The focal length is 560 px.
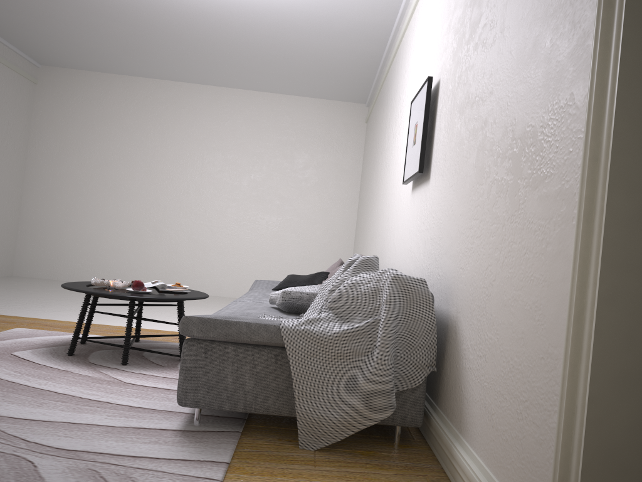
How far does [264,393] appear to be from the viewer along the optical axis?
2381mm

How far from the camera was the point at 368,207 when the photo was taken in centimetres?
692

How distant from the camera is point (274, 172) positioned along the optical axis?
8.60m

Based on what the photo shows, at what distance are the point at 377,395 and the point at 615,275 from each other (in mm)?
1257

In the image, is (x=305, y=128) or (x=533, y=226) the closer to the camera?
(x=533, y=226)

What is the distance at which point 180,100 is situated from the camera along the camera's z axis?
8.54 m

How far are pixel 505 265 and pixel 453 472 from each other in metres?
0.84

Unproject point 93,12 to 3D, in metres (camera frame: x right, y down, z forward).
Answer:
(-2.78, -2.54, 6.18)

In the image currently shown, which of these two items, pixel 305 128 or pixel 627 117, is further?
pixel 305 128

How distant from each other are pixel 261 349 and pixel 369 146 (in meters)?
5.65

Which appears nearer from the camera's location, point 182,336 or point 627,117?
point 627,117

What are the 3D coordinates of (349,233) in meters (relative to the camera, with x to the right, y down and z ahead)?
(0.10, -0.12, 8.65)

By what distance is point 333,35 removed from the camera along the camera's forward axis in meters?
6.10

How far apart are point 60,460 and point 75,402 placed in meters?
0.70

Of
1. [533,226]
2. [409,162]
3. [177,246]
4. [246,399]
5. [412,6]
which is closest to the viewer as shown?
[533,226]

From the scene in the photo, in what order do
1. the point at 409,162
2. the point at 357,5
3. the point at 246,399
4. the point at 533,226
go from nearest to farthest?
1. the point at 533,226
2. the point at 246,399
3. the point at 409,162
4. the point at 357,5

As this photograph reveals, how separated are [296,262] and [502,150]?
6.76m

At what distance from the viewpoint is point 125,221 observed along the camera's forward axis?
8467mm

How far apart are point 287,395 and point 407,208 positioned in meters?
1.93

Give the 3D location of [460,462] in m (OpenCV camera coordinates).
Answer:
(0.42, 0.78, 1.98)

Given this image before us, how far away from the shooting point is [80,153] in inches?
333

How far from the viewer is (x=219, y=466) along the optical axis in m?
2.01

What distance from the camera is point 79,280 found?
27.6 feet
